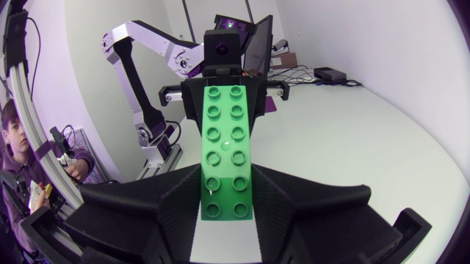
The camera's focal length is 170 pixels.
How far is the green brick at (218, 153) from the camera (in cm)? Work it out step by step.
Physical size ≈ 3.0 cm
Endpoints: (202, 153), (249, 153)
Size in the image = 249 − 202 = 47 px
Distance from the camera = focal length × physical size / size in the image = 170 × 3.0 / 47 = 10.9 cm
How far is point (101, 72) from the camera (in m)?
1.07
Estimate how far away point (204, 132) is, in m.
0.11
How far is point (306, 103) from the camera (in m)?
0.67
